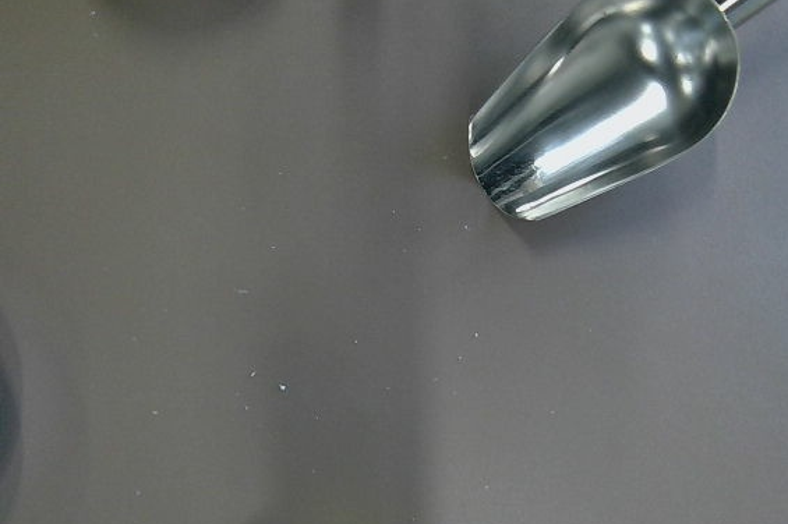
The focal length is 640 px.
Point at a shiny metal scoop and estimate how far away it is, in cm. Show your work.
Pixel: (605, 95)
Opposite edges: (579, 5), (707, 133)
Span in pixels = sqrt((707 - 579)**2 + (133 - 5)**2) = 181 px
Physical span ~ 9.7 cm
Depth = focal length * physical span / span in pixels = 640 * 9.7 / 181 = 34.3 cm
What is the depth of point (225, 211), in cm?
39.1
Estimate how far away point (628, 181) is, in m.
0.37
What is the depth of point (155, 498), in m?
0.39
